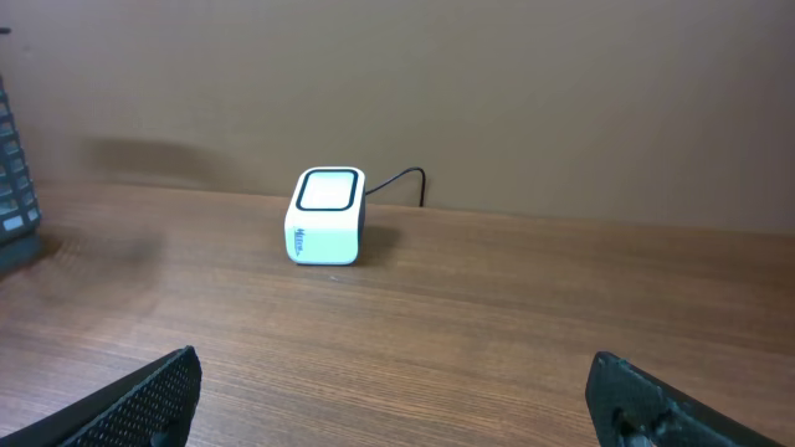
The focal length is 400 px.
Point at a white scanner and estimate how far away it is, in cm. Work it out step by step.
Position in the image: (324, 221)
Opposite edges: (287, 214), (363, 216)
Size in the image = sqrt((363 - 287)^2 + (216 - 214)^2) = 76 px
True size ≈ 9.2 cm
Distance from the camera = focal length * true size / size in the image = 400 * 9.2 / 76 = 48.4 cm
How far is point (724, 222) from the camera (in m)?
0.554
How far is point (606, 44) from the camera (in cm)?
49.5
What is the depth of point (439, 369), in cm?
33.9
